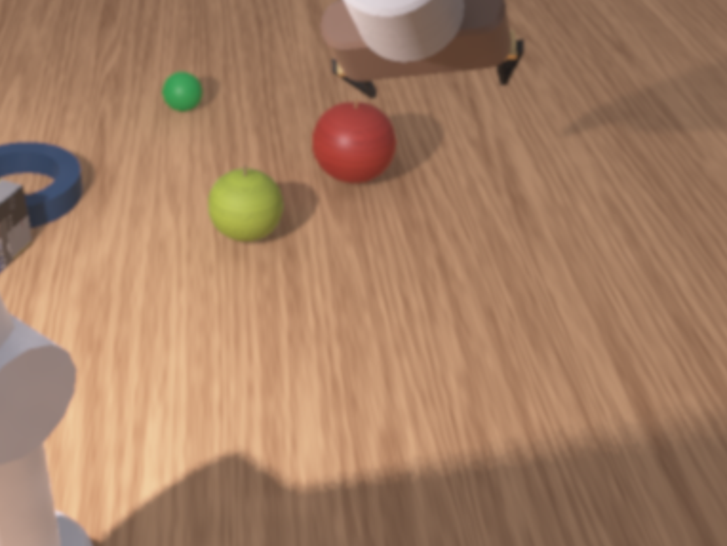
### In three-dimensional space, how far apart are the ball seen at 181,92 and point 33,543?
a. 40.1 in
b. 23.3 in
b

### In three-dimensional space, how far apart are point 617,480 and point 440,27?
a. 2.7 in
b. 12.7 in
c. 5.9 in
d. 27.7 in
b

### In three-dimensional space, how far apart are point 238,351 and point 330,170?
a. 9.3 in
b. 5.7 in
a

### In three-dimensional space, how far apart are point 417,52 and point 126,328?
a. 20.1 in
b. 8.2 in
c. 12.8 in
c

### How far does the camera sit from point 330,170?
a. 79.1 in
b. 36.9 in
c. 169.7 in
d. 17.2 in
b

